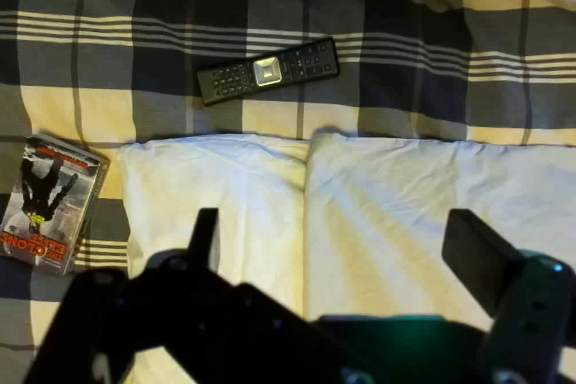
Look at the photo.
The direct distance between the cloth at (x=388, y=184) and the narrow remote control at (x=304, y=63) works out to 19.2 centimetres.
The real-world width of the narrow remote control at (x=304, y=63) is close to 4.4 centimetres.
Measured along its longest side, the narrow remote control at (x=304, y=63) is about 18.5 centimetres.
